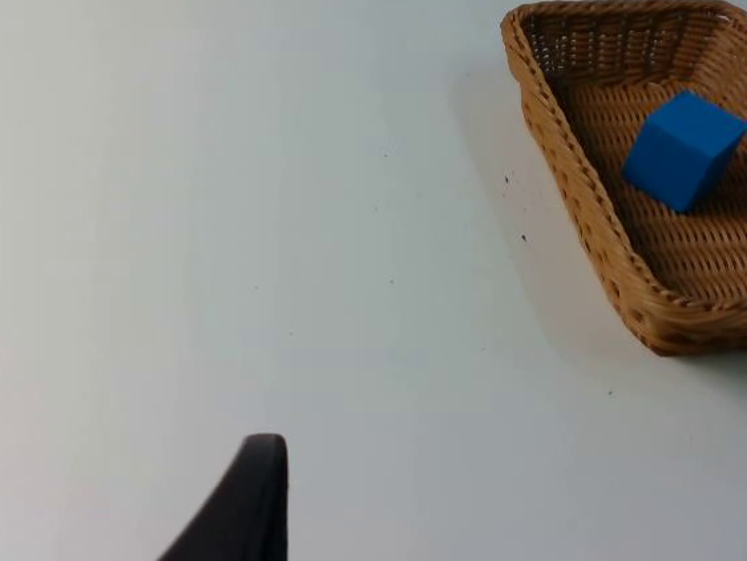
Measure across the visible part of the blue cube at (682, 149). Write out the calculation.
Real span: about 6.7 cm
Opposite edges: (656, 197), (709, 103)
Span in pixels = sqrt((709 - 656)^2 + (197 - 103)^2) = 108 px
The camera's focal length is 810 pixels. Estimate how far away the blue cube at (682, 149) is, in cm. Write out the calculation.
Depth = focal length * real span / span in pixels = 810 * 6.7 / 108 = 50.2 cm
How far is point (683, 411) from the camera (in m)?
0.454
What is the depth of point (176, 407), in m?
0.441
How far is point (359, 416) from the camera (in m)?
0.443
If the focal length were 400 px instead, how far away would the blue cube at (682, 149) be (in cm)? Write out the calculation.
Depth = focal length * real span / span in pixels = 400 * 6.7 / 108 = 24.8 cm
